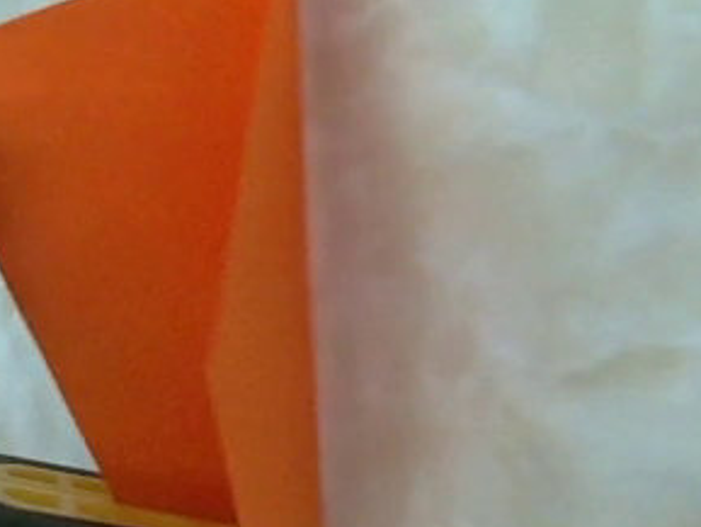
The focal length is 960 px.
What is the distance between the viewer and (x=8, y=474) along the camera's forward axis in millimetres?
183

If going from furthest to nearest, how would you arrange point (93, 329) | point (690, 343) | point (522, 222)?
point (93, 329) > point (522, 222) > point (690, 343)

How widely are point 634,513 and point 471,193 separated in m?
0.060

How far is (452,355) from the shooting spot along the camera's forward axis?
0.173 meters

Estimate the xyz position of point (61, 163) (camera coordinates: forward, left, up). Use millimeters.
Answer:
(177, 53, 18)

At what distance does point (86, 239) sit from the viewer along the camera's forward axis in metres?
0.178

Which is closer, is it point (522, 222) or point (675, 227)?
point (675, 227)

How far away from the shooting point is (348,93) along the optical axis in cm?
19.3

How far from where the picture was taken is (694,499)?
0.136m

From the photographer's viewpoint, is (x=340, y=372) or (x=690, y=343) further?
(x=340, y=372)

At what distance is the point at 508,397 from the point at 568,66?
5.5 cm

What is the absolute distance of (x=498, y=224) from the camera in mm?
163

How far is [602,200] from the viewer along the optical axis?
147 mm

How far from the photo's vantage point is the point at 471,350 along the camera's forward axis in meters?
0.169

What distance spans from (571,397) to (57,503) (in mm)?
92

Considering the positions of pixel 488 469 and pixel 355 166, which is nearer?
pixel 488 469

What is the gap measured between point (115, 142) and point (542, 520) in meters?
0.101

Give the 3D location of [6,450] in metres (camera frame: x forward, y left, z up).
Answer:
(0.351, 0.128, -0.070)

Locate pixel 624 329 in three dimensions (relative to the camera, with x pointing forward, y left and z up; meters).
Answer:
(0.144, -0.042, -0.010)

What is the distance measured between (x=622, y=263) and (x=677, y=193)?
0.014 meters

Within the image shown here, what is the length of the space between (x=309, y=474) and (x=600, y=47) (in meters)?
0.101

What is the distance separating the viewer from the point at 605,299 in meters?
0.147

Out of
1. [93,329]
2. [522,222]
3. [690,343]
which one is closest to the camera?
[690,343]
